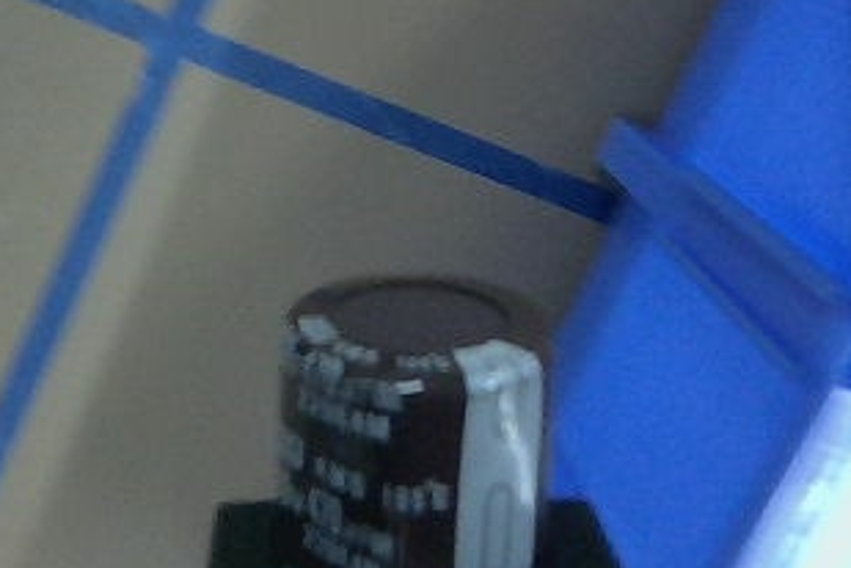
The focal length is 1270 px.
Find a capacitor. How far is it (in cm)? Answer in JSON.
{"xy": [414, 376], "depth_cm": 13.7}
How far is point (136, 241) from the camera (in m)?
0.36
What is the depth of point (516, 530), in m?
0.14
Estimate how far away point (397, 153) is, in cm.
35.9
